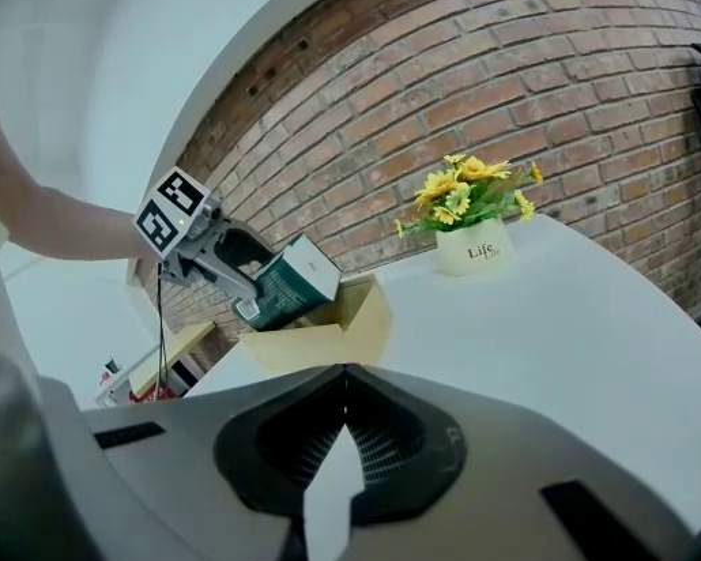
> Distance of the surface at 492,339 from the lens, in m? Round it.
0.19 meters
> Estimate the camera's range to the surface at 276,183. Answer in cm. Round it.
55 centimeters
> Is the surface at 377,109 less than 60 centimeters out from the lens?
yes
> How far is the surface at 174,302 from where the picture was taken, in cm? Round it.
132 centimeters
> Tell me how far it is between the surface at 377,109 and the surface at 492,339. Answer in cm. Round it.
49 centimeters
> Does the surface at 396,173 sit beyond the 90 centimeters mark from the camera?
no
